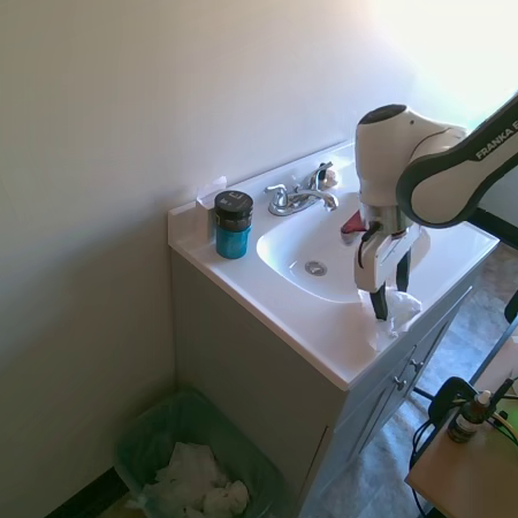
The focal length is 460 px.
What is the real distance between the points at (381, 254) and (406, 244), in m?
0.094
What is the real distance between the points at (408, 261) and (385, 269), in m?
0.117
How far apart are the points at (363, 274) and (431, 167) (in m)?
0.206
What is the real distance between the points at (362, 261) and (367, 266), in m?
0.012
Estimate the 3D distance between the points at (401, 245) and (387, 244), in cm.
5.9
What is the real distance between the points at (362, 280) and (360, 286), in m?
0.012
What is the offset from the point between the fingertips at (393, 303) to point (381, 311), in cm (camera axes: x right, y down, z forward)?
-3.1, 1.1, -4.5
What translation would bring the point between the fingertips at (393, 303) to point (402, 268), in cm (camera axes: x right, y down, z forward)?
1.5, -6.3, -0.5
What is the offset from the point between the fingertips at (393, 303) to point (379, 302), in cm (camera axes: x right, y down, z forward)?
-3.8, -0.6, -6.0
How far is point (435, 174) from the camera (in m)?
0.544
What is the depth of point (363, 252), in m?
0.680
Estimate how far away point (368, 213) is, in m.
0.699
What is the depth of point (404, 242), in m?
0.768
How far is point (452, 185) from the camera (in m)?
0.541
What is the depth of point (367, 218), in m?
0.706
